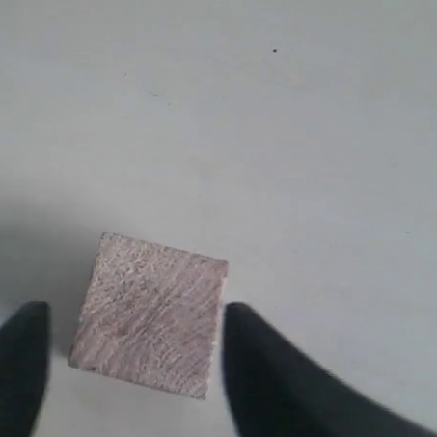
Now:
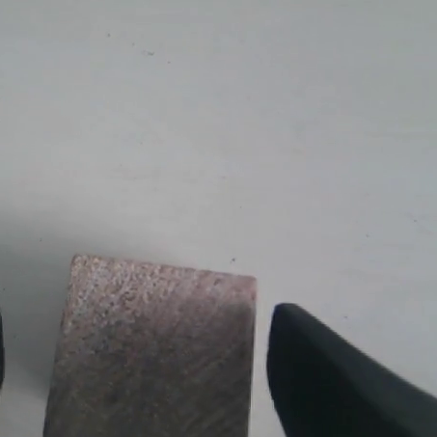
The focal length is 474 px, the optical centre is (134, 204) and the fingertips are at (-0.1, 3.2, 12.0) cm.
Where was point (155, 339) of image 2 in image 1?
[156, 296]
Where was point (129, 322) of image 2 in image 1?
[139, 282]
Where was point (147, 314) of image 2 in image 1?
[152, 278]
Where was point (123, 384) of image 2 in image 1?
[131, 323]
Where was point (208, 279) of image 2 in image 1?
[197, 259]
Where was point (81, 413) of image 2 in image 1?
[99, 340]
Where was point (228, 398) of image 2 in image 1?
[201, 339]
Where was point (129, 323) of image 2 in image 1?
[139, 283]
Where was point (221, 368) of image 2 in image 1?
[199, 319]
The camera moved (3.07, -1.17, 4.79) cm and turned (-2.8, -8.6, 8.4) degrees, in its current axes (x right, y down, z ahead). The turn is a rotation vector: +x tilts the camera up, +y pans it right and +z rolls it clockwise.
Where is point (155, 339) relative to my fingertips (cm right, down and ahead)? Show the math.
In image 1: (156, 296)
Lens distortion: small
Without the rotation = (156, 296) rotated by (2.8, 8.6, -8.4) degrees = (239, 264)
Parallax in x = 239 - 155 = 84 px
Pixels from centre = 239 - 134 = 105 px
Depth = (focal length · move right - pixels from centre · move ahead) / parallax = (474 · 3.07 - 105 · 4.79) / 84 = (1455.18 - 502.95) / 84 = 952.23 / 84 = 11.3 cm
Right of the camera = (x - centre x) · depth / focal length = (155 - 134) · 11.3 / 474 = 0.5 cm
Down from the camera = (y - centre y) · depth / focal length = (339 - 204) · 11.3 / 474 = 3.2 cm
Offset = (right, down, depth) - fingertips = (0.5, 3.2, 11.3) - (-0.1, 3.2, 12.0) = (0.6, 0.0, -0.7) cm
Between the fingers? yes
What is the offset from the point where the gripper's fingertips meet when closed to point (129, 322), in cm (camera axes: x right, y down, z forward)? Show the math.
In image 1: (139, 282)
Lens distortion: small
Without the rotation = (139, 282) rotated by (2.8, 8.6, -8.4) degrees = (220, 253)
Parallax in x = 220 - 129 = 91 px
Pixels from centre = 220 - 134 = 86 px
Depth = (focal length · move right - pixels from centre · move ahead) / parallax = (474 · 3.07 - 86 · 4.79) / 91 = (1455.18 - 411.94) / 91 = 1043.24 / 91 = 11.5 cm
Right of the camera = (x - centre x) · depth / focal length = (129 - 134) · 11.5 / 474 = -0.1 cm
Down from the camera = (y - centre y) · depth / focal length = (322 - 204) · 11.5 / 474 = 2.9 cm
Offset = (right, down, depth) - fingertips = (-0.1, 2.9, 11.5) - (-0.1, 3.2, 12.0) = (0.0, -0.3, -0.5) cm
Between the fingers? yes
